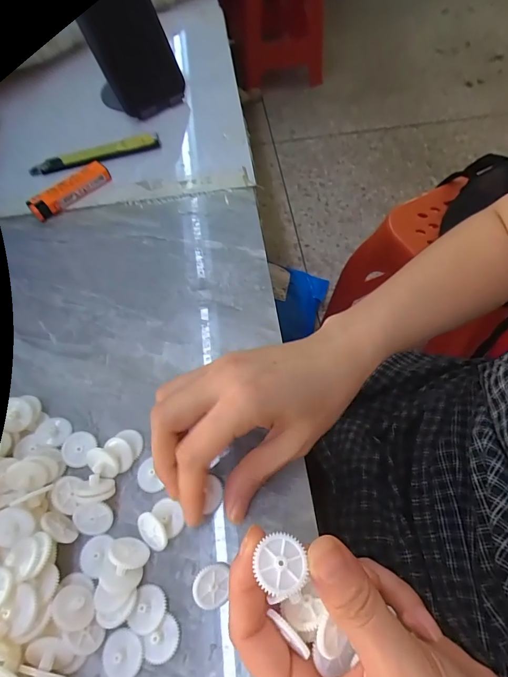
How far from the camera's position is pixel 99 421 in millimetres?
260

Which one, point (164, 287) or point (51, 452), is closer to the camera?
point (51, 452)

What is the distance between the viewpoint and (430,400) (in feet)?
1.215

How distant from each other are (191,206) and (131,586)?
0.984 feet

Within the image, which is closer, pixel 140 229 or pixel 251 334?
pixel 251 334

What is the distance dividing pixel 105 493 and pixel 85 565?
0.131 ft

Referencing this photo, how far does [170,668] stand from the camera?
0.635 ft

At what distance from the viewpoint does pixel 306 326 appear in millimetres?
1093

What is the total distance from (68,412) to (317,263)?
3.721 ft

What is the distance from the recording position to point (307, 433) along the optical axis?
216 mm

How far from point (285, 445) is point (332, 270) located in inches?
44.11

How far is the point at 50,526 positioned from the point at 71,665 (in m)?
0.067

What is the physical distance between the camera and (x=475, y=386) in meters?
0.334

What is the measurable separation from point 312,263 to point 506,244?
1025mm

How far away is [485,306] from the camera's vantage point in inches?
12.34

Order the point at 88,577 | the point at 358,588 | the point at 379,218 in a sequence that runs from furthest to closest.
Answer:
the point at 379,218 → the point at 88,577 → the point at 358,588

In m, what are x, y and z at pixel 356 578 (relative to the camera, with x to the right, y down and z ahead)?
(0.040, 0.093, 0.146)

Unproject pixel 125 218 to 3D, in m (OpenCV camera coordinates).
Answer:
(-0.120, -0.112, 0.354)

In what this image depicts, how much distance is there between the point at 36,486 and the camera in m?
0.229

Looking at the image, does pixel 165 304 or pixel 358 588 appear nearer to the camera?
pixel 358 588

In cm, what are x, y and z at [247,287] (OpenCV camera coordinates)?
(-0.5, -4.2, 30.9)

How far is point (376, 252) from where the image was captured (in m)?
0.747

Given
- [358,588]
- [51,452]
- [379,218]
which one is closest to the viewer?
[358,588]
